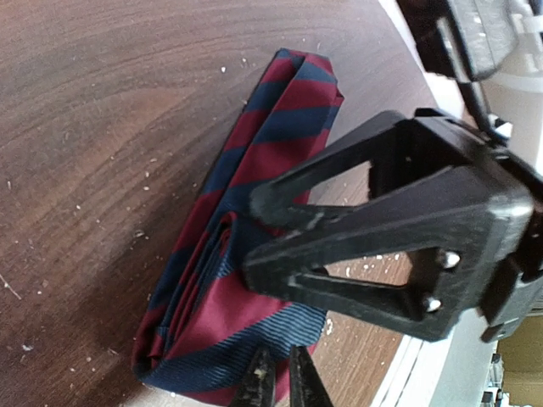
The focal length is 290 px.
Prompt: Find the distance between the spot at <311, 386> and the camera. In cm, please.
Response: about 6.7 cm

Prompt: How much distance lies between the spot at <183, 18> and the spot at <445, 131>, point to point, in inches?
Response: about 6.5 in

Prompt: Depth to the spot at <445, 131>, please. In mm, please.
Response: about 96 mm

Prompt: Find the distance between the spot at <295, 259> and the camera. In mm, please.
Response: about 83 mm

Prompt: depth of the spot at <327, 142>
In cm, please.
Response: about 21.2 cm

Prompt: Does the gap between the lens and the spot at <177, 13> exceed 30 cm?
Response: no

